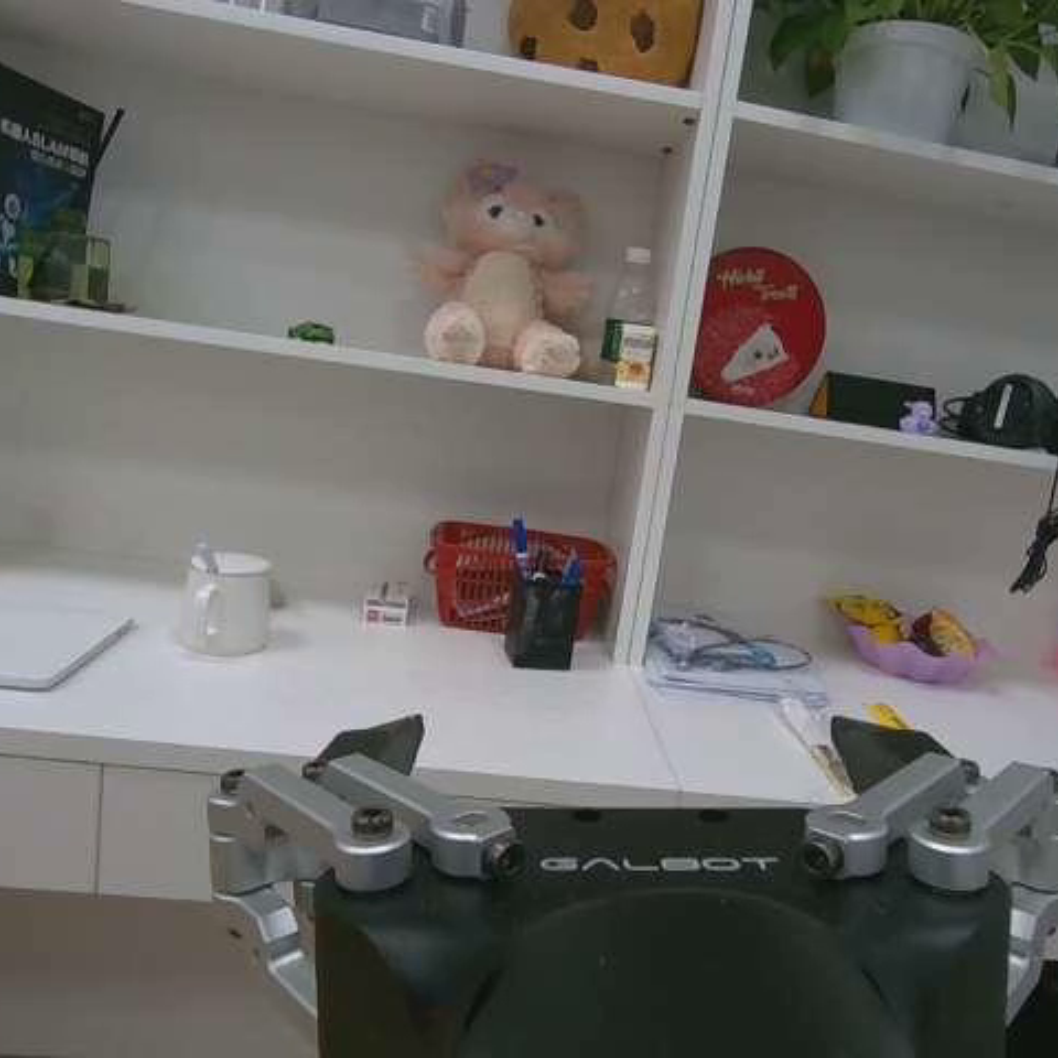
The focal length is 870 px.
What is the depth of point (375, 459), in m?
1.274
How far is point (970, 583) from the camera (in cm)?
140.6
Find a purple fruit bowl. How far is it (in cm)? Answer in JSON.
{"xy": [902, 660], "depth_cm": 121.7}
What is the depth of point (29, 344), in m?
1.199
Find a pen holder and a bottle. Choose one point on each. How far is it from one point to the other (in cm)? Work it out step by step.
Pen holder: pixel (541, 633), depth ≈ 104.4 cm
Bottle: pixel (629, 340), depth ≈ 108.4 cm
Gap in the image plane ≈ 37.9 cm
Depth gap = 108.4 - 104.4 = 4.0 cm
Total distance = sqrt(gap in the image plane^2 + depth gap^2) = sqrt(37.9^2 + 4.0^2) = 38.1 cm
